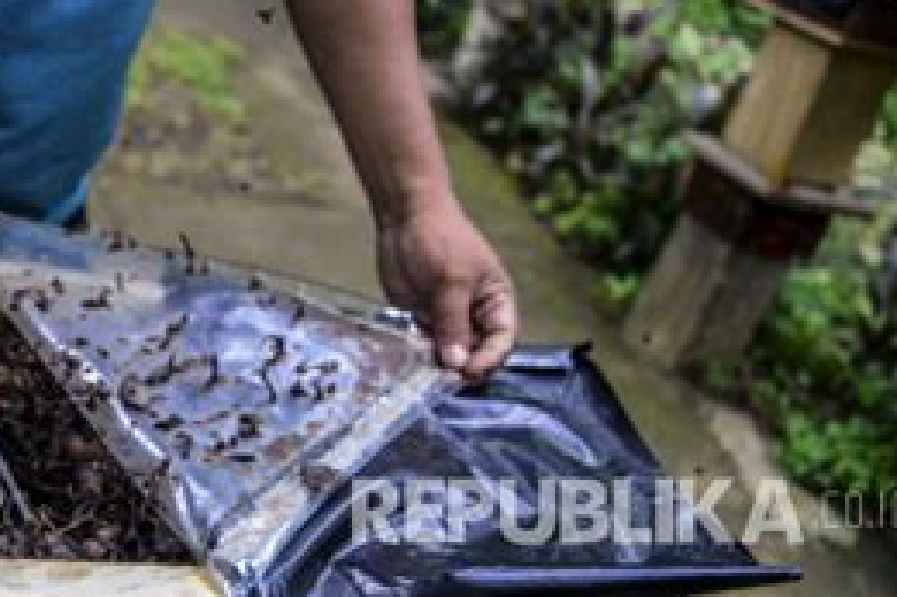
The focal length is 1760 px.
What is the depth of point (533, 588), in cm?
84.5
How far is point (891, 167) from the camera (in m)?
2.246
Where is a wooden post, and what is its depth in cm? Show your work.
Location: (760, 191)
Opposite edges: (664, 364), (846, 39)
Size in pixels = √((846 − 664)² + (364 − 39)²) = 372 px
True size ≈ 42.9 cm
Distance from the camera = focal length × true size / size in pixels = 1760 × 42.9 / 372 = 203.0 cm
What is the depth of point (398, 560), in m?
0.855
